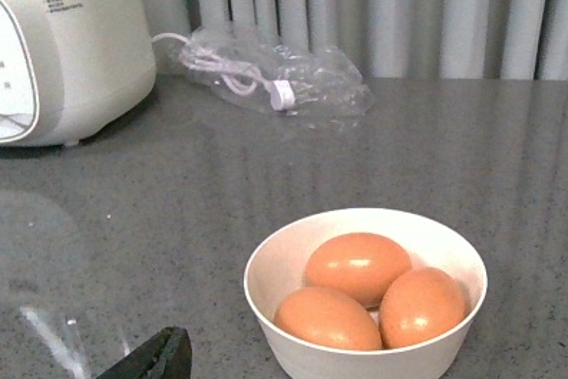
how should u move the fingers to reach the white bowl located at (x=366, y=372) (side, height, depth)
(a) left by 0.8 centimetres, then up by 10.8 centimetres, then forward by 10.3 centimetres
(b) left by 0.8 centimetres, then down by 10.8 centimetres, then forward by 10.3 centimetres
Answer: (b)
